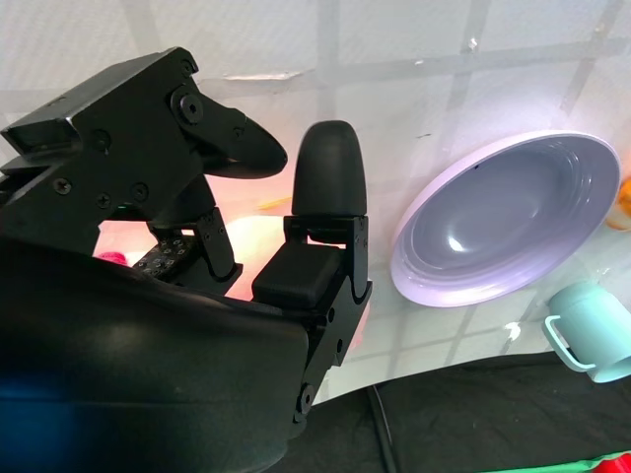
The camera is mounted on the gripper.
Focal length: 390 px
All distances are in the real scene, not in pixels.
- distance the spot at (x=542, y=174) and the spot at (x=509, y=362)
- ~73.8 cm
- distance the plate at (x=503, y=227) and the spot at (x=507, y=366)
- ~68.6 cm
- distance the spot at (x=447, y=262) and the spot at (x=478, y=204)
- ~6.7 cm
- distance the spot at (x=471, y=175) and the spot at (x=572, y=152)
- ~7.2 cm
